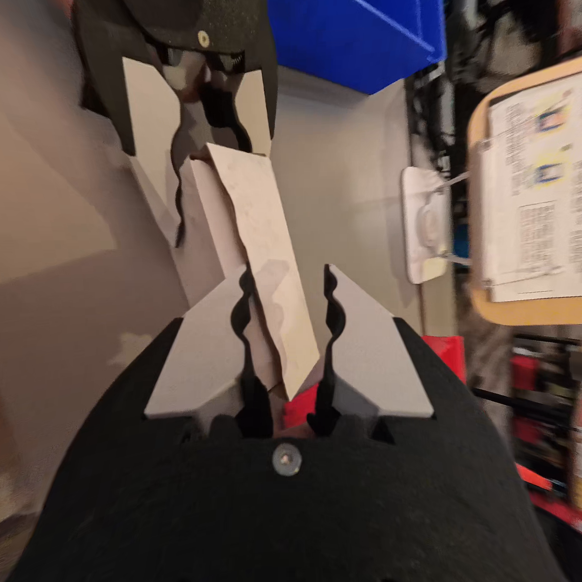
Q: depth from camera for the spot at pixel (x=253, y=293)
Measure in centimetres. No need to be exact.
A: Approx. 14 cm
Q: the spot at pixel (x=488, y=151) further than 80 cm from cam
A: Nope
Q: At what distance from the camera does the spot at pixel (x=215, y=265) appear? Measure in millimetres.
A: Approx. 149 mm
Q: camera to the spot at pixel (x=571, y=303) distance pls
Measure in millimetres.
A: Approx. 351 mm
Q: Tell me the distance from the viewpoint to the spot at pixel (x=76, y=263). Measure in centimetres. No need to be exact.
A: Approx. 18 cm
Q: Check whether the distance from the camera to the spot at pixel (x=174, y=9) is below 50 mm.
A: Nope
